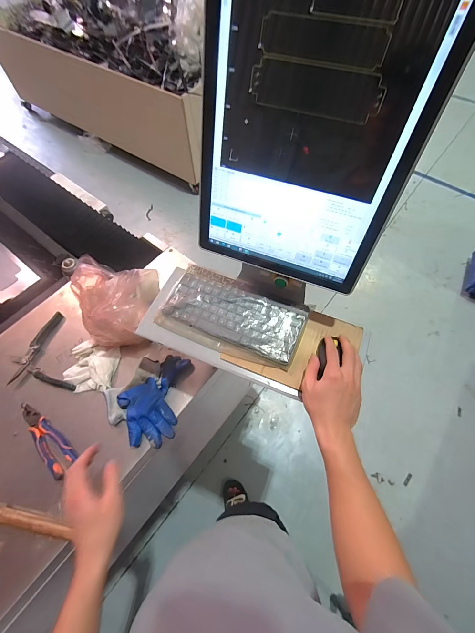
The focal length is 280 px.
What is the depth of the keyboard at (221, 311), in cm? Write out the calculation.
Opposite edges: (170, 294), (298, 344)
Actual span across the line of sight ≈ 28.9 cm
Span in the image = √((298 - 170)² + (344 - 294)²) = 137 px
Distance = focal length · actual span / span in the image = 280 · 28.9 / 137 = 59.1 cm
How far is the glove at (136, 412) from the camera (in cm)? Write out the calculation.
Opposite edges: (139, 383), (157, 448)
Actual span across the line of sight ≈ 15.4 cm
Span in the image = √((157 - 139)² + (448 - 383)²) = 67 px
Distance = focal length · actual span / span in the image = 280 · 15.4 / 67 = 64.4 cm
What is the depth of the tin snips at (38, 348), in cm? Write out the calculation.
Opposite edges: (56, 312), (57, 388)
Actual span across the line of sight ≈ 19.5 cm
Span in the image = √((57 - 56)² + (388 - 312)²) = 76 px
Distance = focal length · actual span / span in the image = 280 · 19.5 / 76 = 71.8 cm
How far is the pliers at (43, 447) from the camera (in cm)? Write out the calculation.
Opposite edges: (21, 405), (64, 473)
Actual span across the line of sight ≈ 18.1 cm
Span in the image = √((64 - 21)² + (473 - 405)²) = 80 px
Distance = focal length · actual span / span in the image = 280 · 18.1 / 80 = 63.4 cm
